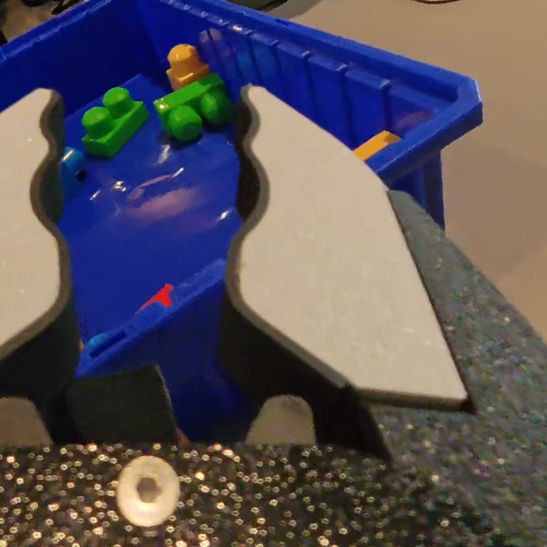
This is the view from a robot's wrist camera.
[request] distance camera the surface at x=439, y=28
I need it in centimetres.
[reply] It's about 45.8 cm away.
[request] I need to know which of the surface at x=375, y=401 and the blue bin at x=406, y=90 is farther from the camera.
[reply] I think the blue bin at x=406, y=90.
[request] Distance of the surface at x=138, y=273 from the lens? I need it in centimetres.
[reply] Looks like 35.4 cm.
